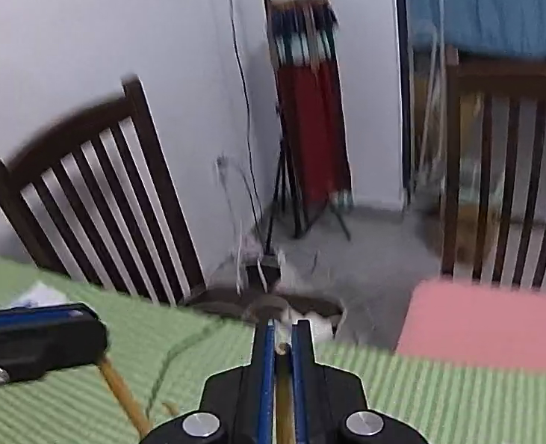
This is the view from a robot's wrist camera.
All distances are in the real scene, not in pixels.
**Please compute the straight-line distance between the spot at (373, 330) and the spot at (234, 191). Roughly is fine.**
approximately 74 cm

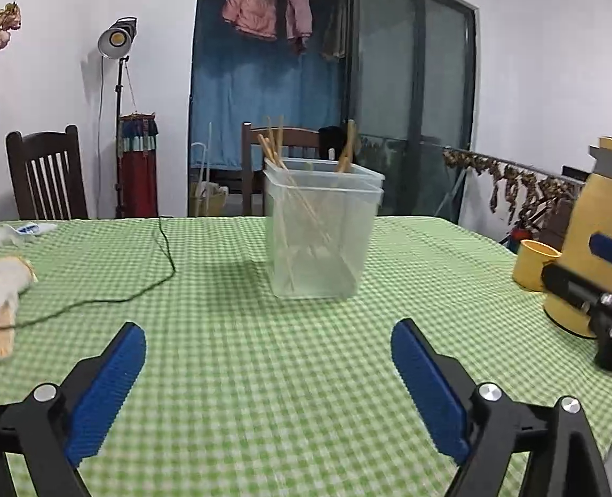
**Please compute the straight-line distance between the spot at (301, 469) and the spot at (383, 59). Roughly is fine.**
approximately 254 cm

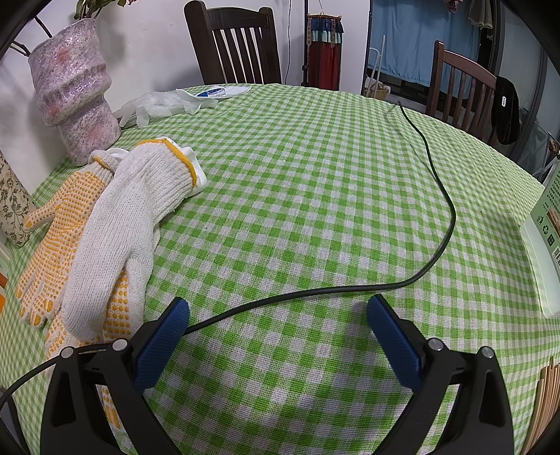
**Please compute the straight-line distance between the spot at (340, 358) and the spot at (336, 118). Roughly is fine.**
approximately 27 cm

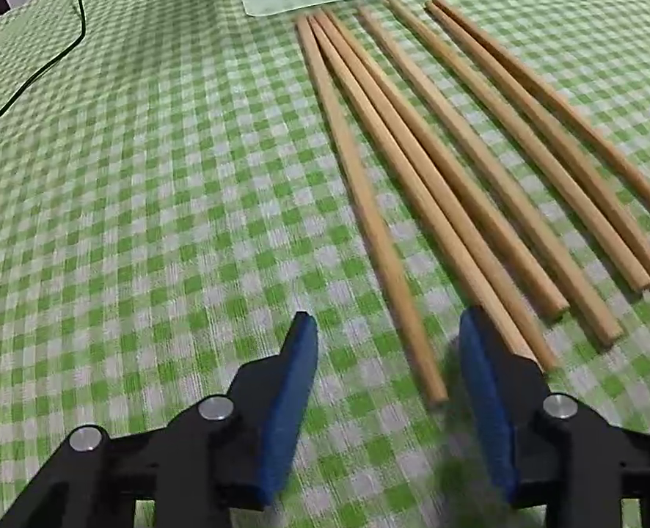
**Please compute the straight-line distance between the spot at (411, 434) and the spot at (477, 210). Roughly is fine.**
approximately 8 cm

